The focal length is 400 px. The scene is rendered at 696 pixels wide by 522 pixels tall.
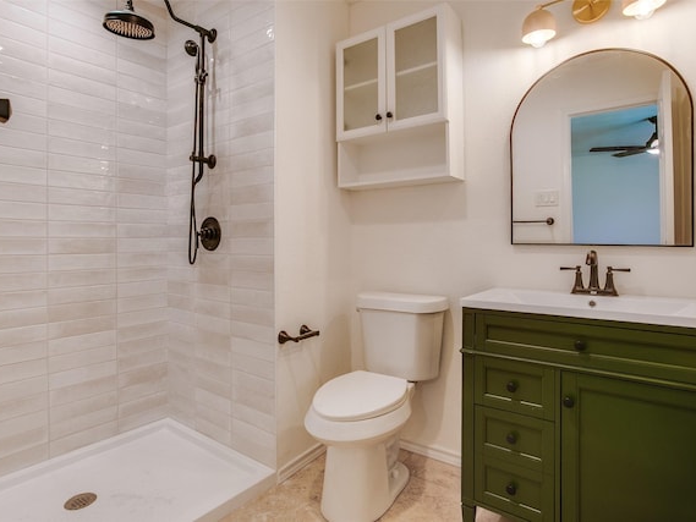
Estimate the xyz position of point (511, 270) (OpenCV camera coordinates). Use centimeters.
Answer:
(76, 5, 190)

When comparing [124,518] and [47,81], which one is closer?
[124,518]

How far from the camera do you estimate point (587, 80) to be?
1.71m

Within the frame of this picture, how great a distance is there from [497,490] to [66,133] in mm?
2468

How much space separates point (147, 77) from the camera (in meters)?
2.28

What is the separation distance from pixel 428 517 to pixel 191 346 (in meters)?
1.46

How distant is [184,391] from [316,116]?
5.61 feet

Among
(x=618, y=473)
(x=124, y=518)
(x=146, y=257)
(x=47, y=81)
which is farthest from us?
(x=146, y=257)

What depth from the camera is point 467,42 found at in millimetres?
1982

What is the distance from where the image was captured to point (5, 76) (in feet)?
5.72

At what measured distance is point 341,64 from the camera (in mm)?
2123

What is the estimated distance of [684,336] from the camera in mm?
1194

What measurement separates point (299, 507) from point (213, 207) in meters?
1.48

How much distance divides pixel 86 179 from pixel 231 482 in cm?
166

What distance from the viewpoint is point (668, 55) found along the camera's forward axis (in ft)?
5.19

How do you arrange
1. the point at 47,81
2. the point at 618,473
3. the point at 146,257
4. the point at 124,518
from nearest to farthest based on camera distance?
the point at 618,473 → the point at 124,518 → the point at 47,81 → the point at 146,257

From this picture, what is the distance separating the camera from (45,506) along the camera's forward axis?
164 cm

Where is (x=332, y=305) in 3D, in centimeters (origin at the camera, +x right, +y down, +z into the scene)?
(-9, 24, 223)

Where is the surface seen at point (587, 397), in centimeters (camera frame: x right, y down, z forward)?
(77, 44, 133)

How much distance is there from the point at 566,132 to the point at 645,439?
120cm

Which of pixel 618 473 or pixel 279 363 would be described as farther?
pixel 279 363

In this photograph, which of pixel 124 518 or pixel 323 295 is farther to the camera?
pixel 323 295

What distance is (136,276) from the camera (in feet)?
7.40
